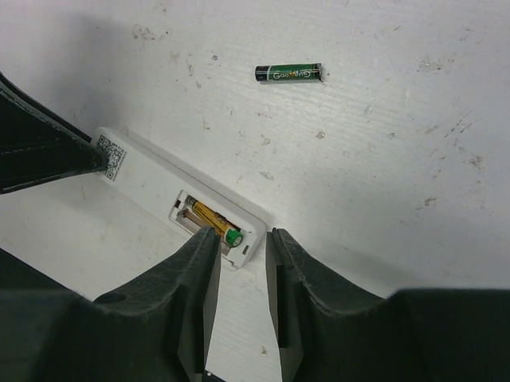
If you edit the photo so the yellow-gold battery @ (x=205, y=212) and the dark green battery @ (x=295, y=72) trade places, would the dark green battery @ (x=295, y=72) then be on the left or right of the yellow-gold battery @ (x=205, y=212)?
Left
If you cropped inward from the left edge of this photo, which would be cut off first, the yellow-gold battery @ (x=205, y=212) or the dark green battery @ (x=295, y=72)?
The yellow-gold battery
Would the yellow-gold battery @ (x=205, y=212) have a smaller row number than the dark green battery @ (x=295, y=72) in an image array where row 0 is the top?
No
